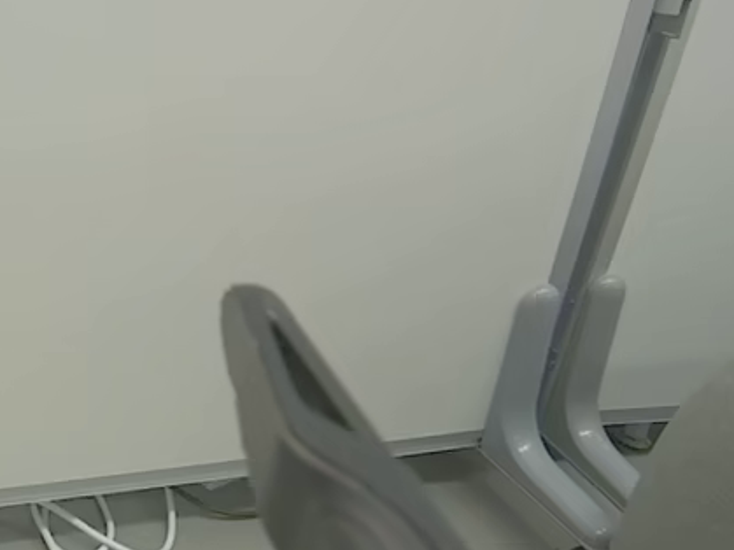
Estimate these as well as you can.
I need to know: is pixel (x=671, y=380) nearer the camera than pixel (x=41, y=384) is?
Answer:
nope
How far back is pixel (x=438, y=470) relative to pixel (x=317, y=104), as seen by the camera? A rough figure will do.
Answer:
13 in
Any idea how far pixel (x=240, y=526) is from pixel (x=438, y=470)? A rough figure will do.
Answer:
10 in
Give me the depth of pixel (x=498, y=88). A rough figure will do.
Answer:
30 in
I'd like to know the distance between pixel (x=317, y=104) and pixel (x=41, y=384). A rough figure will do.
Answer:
12 in
